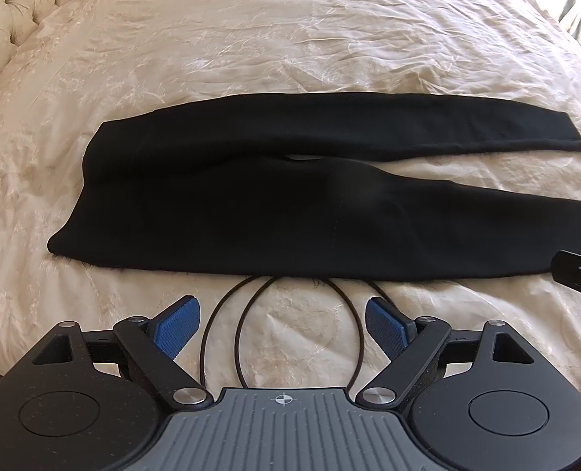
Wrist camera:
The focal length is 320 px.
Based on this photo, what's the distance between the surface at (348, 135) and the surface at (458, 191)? 159 mm
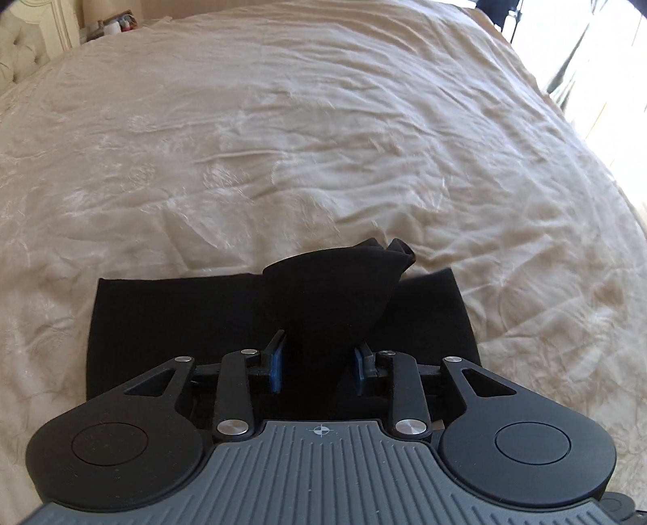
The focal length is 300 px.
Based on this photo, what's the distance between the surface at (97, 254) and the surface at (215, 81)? 412 mm
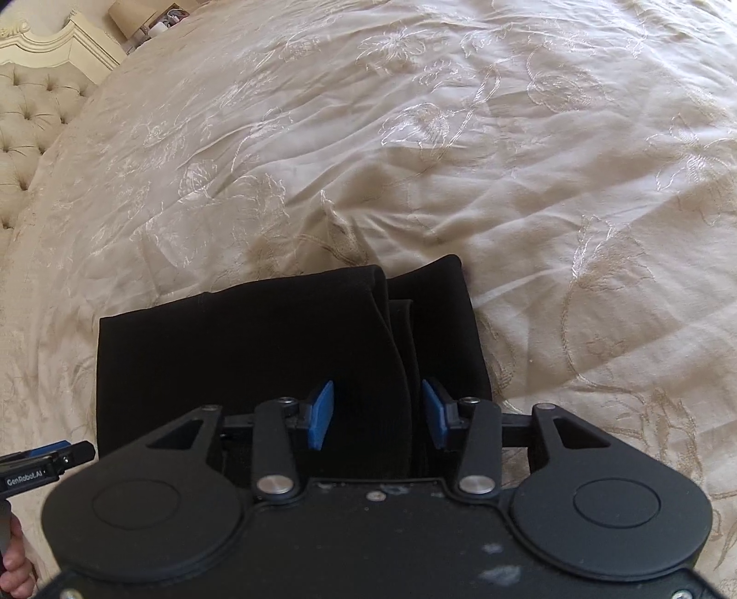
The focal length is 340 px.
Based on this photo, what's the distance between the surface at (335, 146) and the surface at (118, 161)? 509 mm
